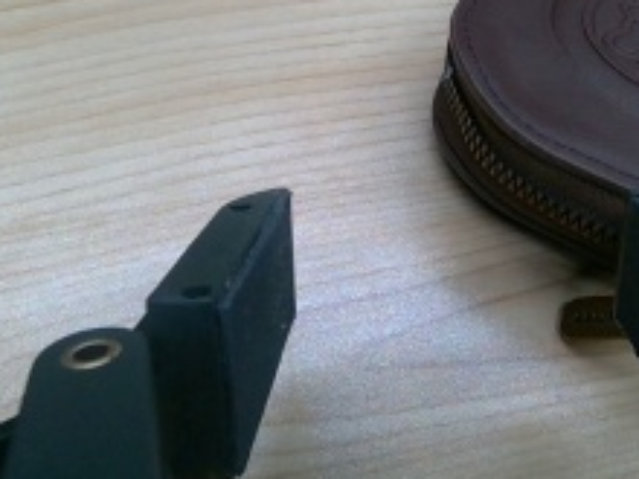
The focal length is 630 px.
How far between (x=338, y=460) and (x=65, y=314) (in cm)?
6.1

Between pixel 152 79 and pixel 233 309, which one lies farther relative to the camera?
pixel 152 79

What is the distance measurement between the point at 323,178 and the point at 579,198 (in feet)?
0.195

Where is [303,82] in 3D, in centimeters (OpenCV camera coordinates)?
(-0.4, -4.1, 16.5)

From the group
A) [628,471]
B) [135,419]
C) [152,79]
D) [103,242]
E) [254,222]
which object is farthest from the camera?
[152,79]

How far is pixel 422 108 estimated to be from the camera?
0.161 metres

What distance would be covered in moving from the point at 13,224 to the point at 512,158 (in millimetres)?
106

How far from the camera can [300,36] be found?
175 mm

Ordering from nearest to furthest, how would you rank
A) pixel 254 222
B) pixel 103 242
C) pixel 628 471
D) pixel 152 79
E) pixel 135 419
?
pixel 135 419 → pixel 254 222 → pixel 628 471 → pixel 103 242 → pixel 152 79

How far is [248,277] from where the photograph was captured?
78 mm

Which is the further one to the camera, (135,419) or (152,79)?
(152,79)

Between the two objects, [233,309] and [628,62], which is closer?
[233,309]

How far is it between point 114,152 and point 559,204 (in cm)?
10.1

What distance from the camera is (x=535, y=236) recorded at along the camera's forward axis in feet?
0.460

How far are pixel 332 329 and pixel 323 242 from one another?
2.1cm

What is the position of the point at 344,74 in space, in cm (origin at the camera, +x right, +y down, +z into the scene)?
(0.7, -4.4, 16.7)

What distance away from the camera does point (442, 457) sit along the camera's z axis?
0.381ft

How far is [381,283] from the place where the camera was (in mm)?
135

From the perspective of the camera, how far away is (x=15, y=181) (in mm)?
149

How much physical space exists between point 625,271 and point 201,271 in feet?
0.205

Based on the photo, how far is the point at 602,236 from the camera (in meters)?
0.119

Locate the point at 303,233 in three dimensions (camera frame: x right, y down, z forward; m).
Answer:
(-0.003, -0.001, 0.142)

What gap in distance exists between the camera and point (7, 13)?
0.178 metres
